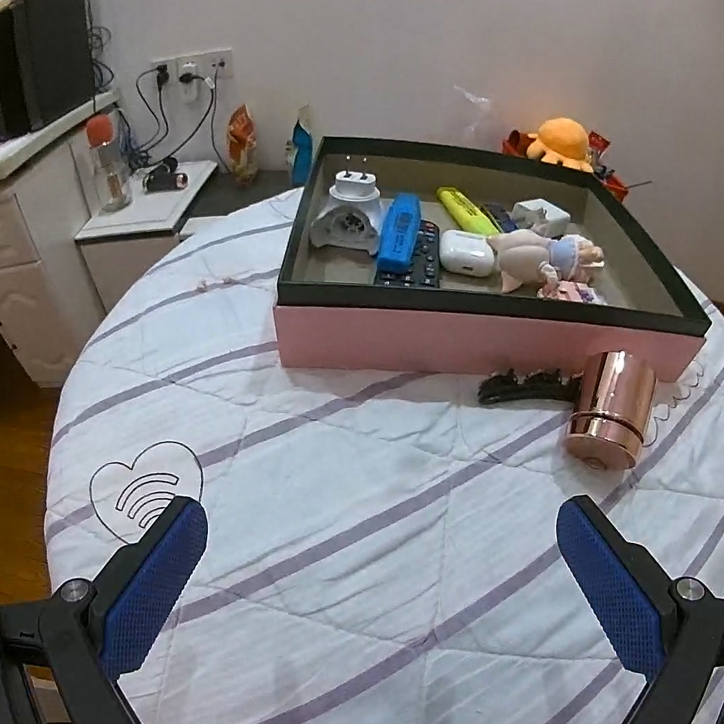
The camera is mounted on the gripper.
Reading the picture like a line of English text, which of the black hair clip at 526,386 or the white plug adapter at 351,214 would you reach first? the white plug adapter
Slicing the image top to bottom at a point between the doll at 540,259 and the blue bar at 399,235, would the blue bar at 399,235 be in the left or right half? left
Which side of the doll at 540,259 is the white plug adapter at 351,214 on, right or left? left
